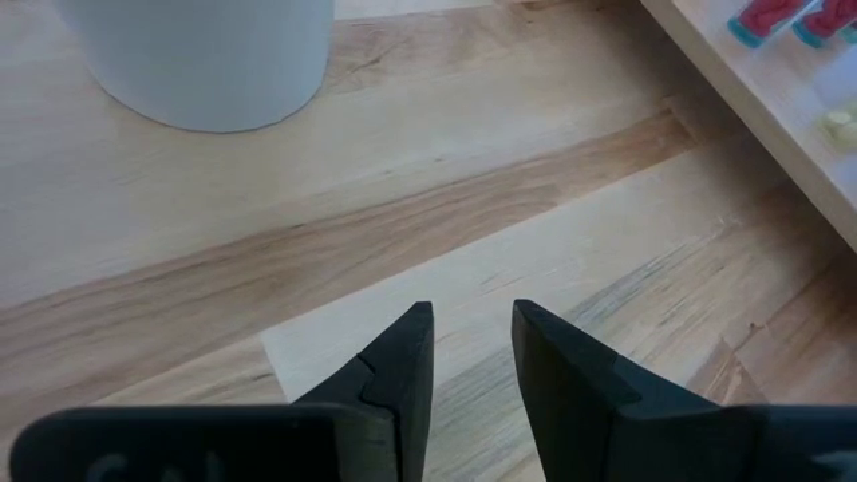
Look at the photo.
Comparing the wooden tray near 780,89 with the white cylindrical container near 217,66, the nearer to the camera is the white cylindrical container.
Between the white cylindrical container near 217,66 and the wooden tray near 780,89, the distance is 10.4 in.
